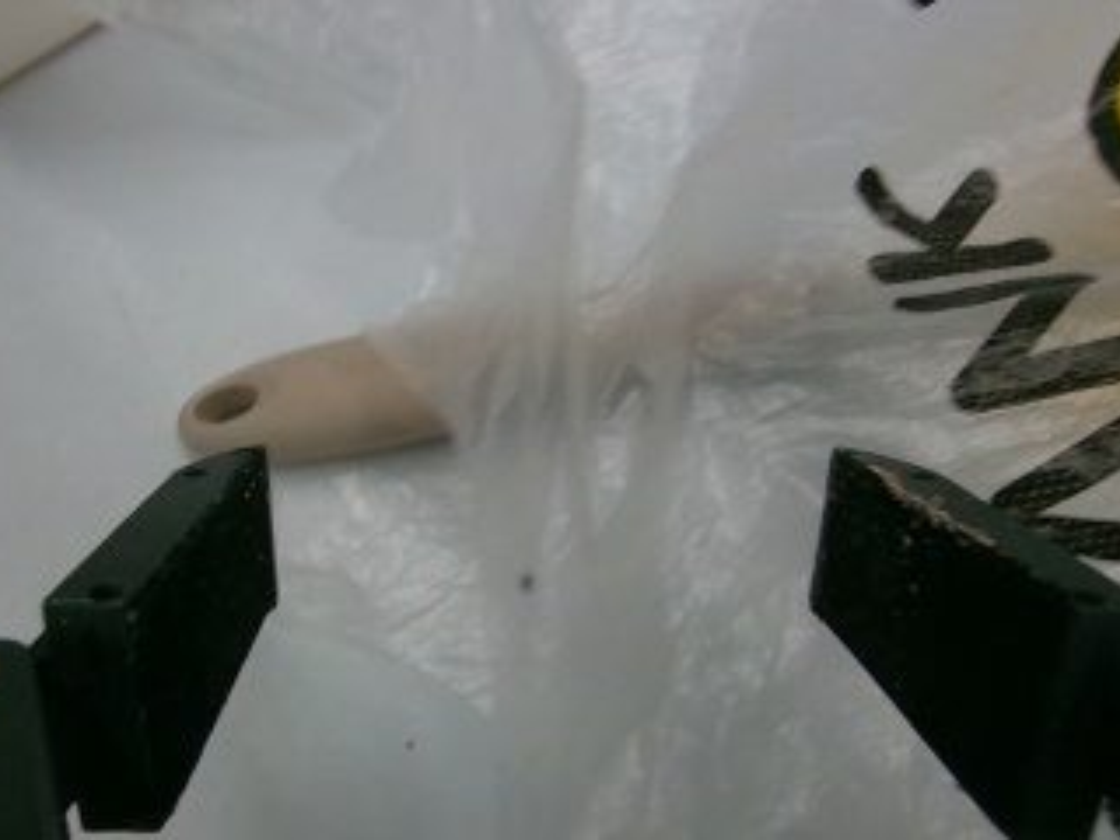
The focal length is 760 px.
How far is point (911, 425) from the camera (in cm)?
14.1
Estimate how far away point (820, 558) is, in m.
0.09
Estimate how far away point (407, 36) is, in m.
0.21
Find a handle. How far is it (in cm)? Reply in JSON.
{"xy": [309, 407], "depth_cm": 14.4}
